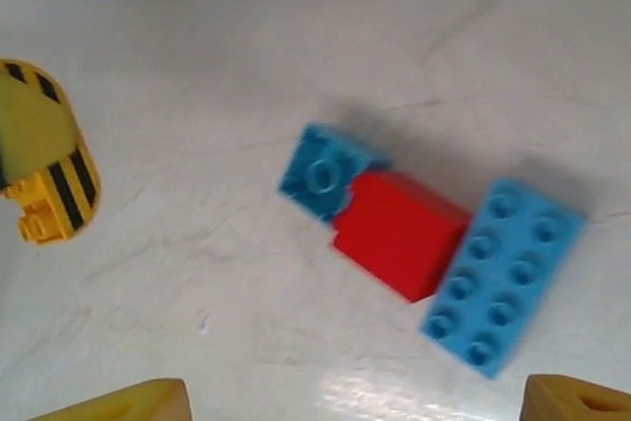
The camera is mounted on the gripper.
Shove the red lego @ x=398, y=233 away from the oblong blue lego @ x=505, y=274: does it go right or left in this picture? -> left
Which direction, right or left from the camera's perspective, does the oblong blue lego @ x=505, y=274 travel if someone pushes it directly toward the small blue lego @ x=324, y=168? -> left
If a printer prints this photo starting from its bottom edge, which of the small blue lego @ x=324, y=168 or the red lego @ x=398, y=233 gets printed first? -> the red lego
